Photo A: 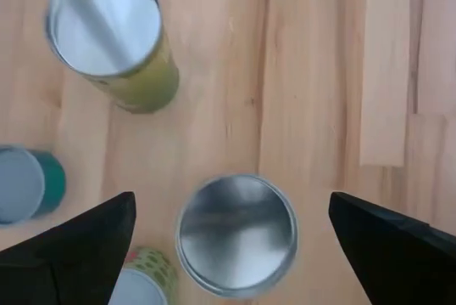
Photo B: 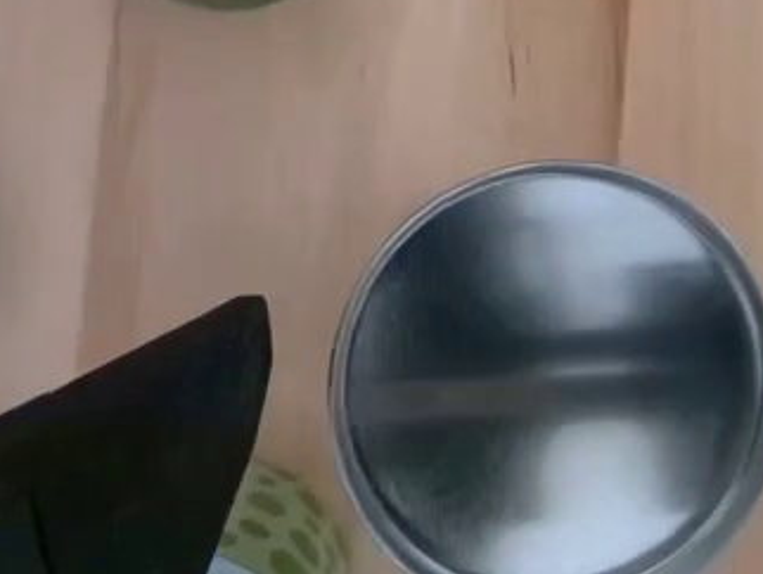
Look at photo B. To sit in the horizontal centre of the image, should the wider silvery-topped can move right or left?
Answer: left
